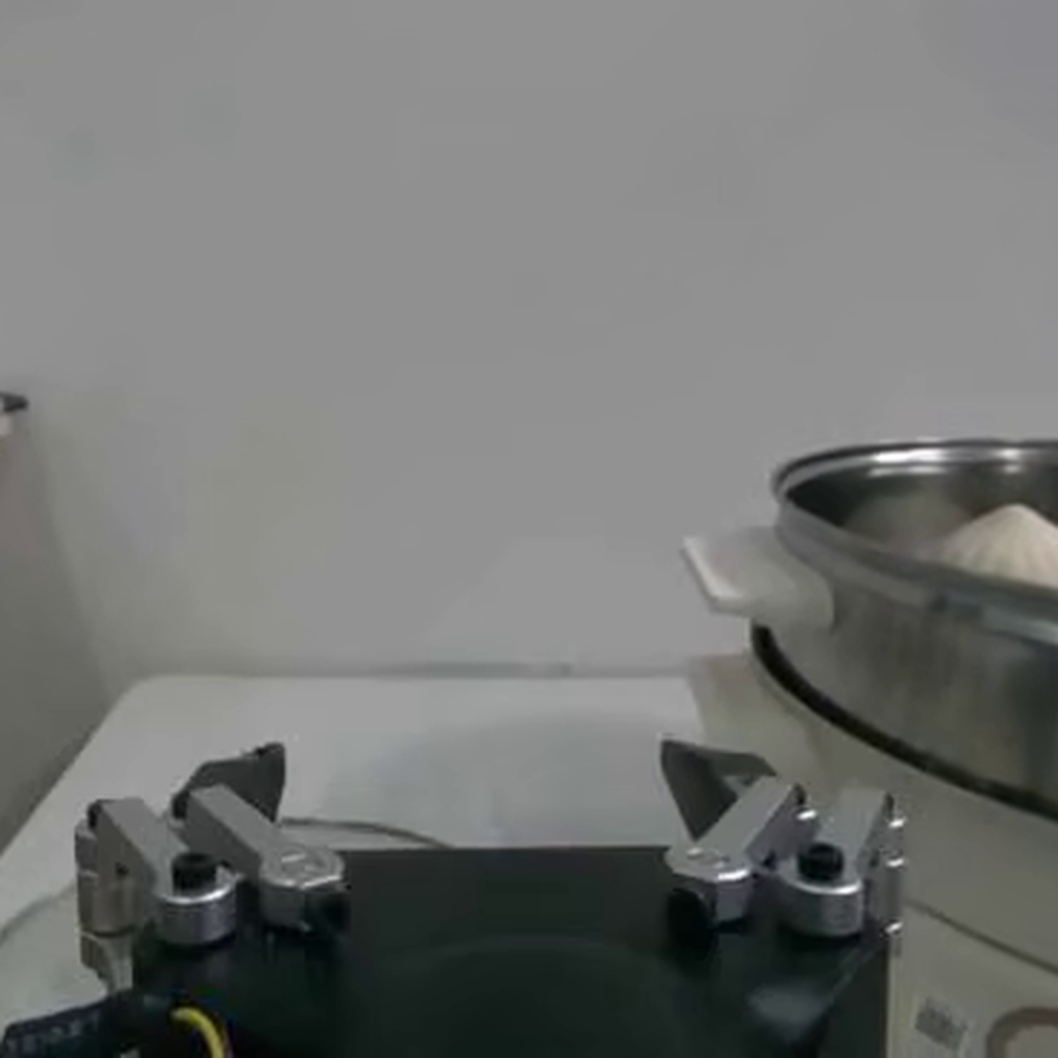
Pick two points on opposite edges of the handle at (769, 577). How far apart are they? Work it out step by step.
Real span ≈ 4.8 cm
Endpoints: (694, 577), (820, 577)
Apparent span = 820 - 694 = 126 px
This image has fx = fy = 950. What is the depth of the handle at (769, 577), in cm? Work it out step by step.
Distance = focal length * real span / apparent span = 950 * 4.8 / 126 = 36.2 cm
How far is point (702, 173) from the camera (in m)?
0.663
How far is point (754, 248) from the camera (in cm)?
67.4
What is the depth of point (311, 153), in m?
0.677
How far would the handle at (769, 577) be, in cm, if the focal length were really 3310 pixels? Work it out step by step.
Distance = focal length * real span / apparent span = 3310 * 4.8 / 126 = 126.1 cm
